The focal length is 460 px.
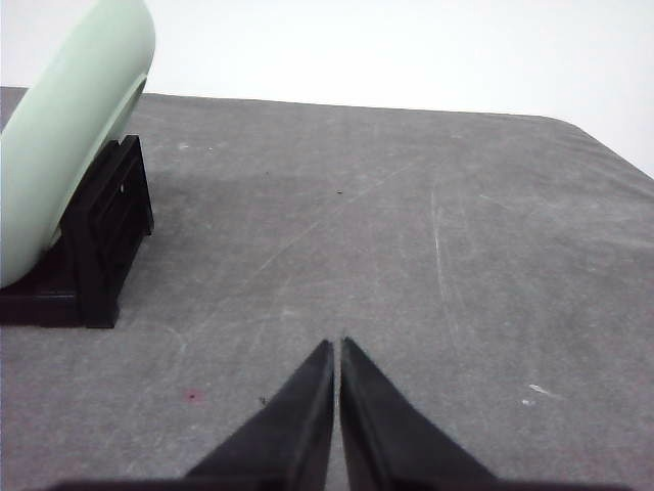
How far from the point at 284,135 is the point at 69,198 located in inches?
14.64

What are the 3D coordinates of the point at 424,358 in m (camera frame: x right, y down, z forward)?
(0.054, 0.070, 0.284)

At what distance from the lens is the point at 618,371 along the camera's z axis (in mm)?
287

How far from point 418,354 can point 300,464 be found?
22.6 cm

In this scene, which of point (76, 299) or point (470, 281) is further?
point (470, 281)

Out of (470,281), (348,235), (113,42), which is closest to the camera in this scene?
(113,42)

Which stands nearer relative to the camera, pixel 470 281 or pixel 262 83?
pixel 470 281

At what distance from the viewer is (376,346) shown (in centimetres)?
28.9

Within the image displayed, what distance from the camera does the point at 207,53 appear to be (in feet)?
2.13

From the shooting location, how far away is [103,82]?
21.5cm

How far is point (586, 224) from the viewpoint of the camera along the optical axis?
1.468ft

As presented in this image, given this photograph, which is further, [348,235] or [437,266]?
[348,235]

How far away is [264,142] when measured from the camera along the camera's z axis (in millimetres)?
554

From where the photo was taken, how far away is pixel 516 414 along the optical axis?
0.26 meters

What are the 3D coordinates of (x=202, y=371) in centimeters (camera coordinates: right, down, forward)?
(-7.5, 7.2, 26.1)

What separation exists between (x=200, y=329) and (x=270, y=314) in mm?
45

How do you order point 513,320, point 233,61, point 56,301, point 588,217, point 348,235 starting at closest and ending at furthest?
point 56,301 → point 513,320 → point 348,235 → point 588,217 → point 233,61

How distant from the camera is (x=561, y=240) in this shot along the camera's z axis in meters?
0.42

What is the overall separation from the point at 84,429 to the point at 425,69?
62.5 cm

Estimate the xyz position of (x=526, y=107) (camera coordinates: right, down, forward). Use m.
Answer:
(0.295, -0.211, 0.719)

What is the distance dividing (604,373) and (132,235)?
329 millimetres

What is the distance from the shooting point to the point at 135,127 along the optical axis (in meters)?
0.56

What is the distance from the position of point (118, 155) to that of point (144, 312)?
10.4 centimetres
